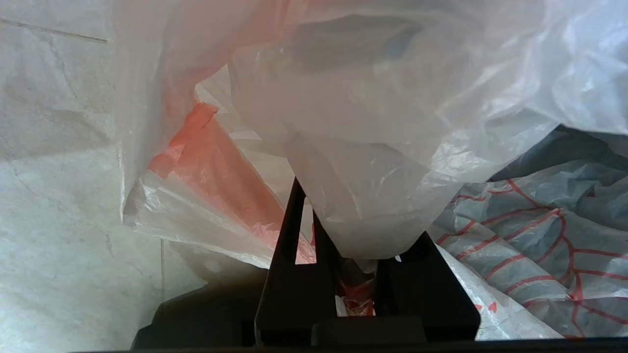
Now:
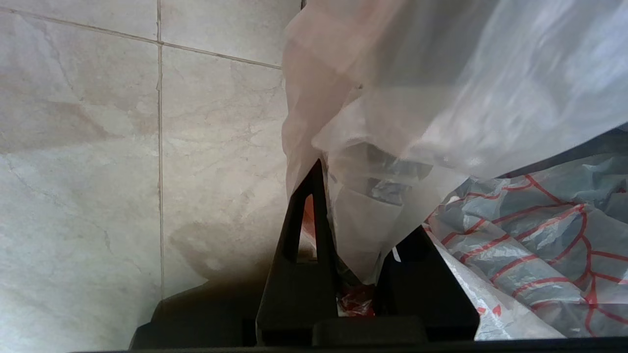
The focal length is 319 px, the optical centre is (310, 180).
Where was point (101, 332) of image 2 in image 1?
[102, 335]
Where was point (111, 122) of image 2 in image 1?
[113, 129]
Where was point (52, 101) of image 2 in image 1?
[57, 109]
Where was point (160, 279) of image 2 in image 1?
[161, 282]
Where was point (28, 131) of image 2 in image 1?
[33, 138]
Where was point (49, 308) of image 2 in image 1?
[52, 311]
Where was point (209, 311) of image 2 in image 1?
[209, 313]
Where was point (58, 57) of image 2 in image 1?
[63, 68]
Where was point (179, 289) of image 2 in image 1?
[179, 291]
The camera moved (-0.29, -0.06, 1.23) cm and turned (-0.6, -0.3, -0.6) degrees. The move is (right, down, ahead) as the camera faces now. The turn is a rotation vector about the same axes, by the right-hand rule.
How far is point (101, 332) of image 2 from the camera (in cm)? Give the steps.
Same point in image 1: (102, 335)
Lens distortion: small
Corrected for the turn = (102, 335) rotated by (0.6, 0.3, 0.6) degrees = (104, 328)
Shift in y = 328 − 332 = -4 px, too small to triangulate
Depth by eye ≈ 55.2 cm
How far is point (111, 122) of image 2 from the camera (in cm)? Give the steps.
Same point in image 1: (113, 129)
Lens distortion: small
Corrected for the turn = (113, 129) rotated by (0.6, 0.3, 0.6) degrees = (116, 124)
Shift in x = 116 − 111 = 5 px, too small to triangulate
Depth by eye ≈ 33.2 cm
